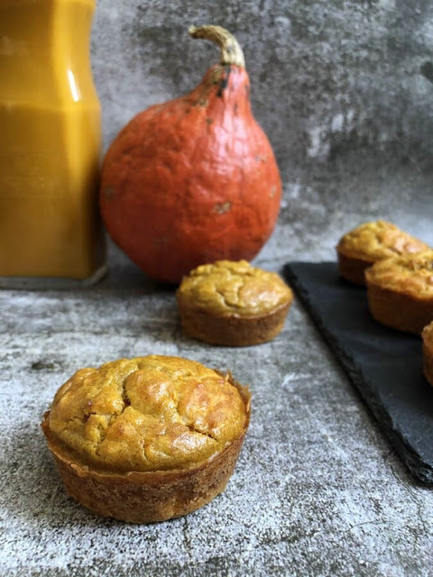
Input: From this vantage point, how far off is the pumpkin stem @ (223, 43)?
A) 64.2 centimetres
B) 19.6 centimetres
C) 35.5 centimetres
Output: A)
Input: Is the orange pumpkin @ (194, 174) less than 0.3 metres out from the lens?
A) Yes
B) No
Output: B)
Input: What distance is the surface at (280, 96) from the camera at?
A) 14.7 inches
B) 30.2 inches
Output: B)
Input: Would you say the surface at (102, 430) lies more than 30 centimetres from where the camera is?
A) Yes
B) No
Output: A)
